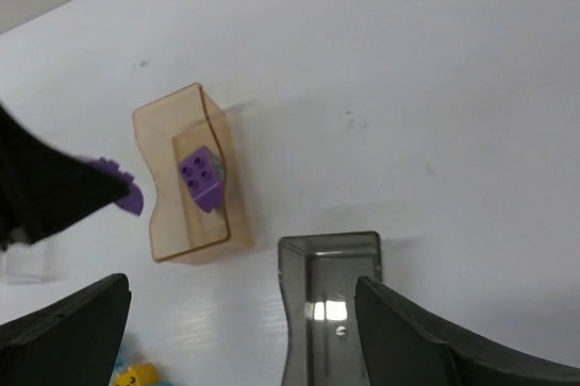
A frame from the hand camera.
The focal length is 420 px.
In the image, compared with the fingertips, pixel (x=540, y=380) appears lower.
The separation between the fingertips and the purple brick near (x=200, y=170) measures 28.8 cm.
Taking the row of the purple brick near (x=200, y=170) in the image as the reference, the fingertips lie below it.
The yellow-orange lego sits 30.2 cm from the gripper's fingertips.
